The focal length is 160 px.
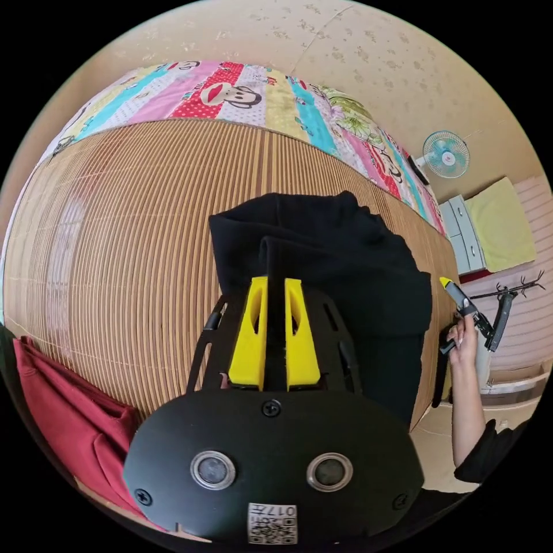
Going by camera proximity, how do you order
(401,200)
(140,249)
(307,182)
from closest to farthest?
1. (140,249)
2. (307,182)
3. (401,200)

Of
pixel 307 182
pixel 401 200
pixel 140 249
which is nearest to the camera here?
pixel 140 249

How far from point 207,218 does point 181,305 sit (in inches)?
4.50

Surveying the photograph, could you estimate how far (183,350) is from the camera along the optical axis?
15.6 cm

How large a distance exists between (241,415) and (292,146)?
1.378 ft

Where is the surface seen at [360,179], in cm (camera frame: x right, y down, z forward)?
(23.4, -29.1, 36.8)

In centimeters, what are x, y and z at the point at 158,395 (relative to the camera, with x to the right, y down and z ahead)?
(-14.3, 13.4, 13.2)

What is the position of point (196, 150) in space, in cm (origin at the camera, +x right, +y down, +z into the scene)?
(-13.5, -21.9, 19.5)

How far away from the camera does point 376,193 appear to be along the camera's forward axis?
39.1 centimetres

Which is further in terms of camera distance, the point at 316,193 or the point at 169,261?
the point at 316,193

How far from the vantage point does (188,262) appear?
17.3 cm

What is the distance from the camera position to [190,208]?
182 millimetres

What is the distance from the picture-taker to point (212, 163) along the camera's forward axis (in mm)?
204

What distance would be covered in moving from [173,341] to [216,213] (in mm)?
167

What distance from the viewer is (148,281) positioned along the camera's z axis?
0.152 m

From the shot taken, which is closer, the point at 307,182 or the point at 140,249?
the point at 140,249

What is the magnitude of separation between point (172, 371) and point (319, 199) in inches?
13.00

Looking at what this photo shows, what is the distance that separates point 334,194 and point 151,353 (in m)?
0.402

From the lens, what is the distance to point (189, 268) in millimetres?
173

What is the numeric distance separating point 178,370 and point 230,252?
151mm

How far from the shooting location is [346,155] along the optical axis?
379mm

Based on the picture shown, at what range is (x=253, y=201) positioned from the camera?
0.682 feet

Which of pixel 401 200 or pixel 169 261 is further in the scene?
pixel 401 200
